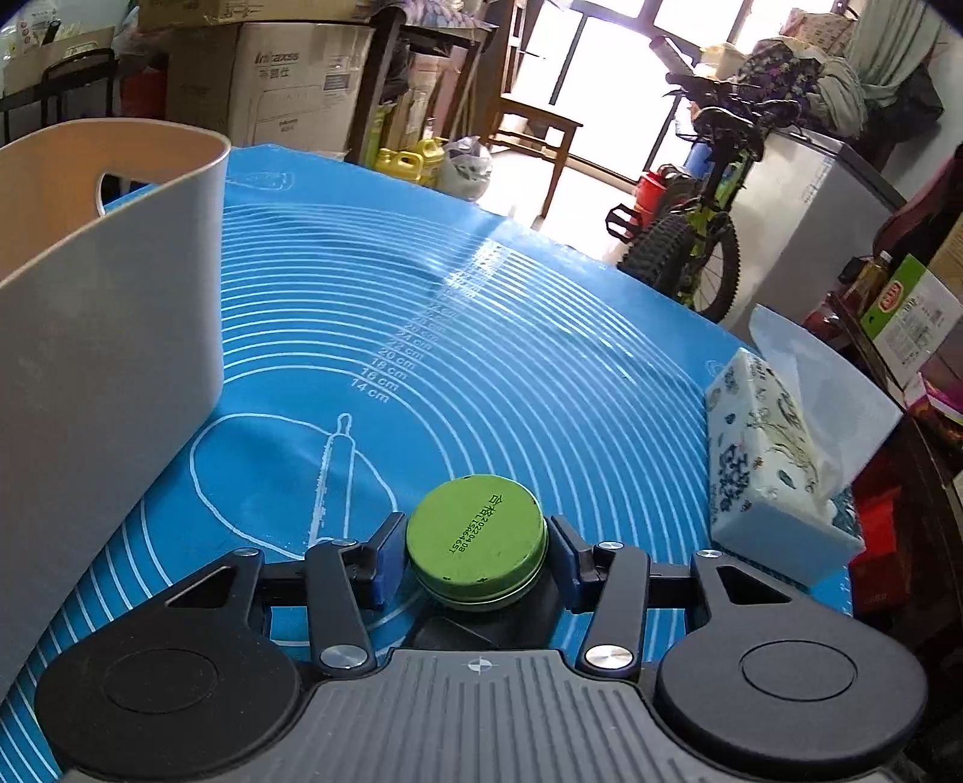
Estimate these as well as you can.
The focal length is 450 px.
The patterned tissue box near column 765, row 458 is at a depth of 190 mm.
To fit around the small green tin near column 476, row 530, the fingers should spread 40 mm.
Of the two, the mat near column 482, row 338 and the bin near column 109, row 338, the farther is the mat.
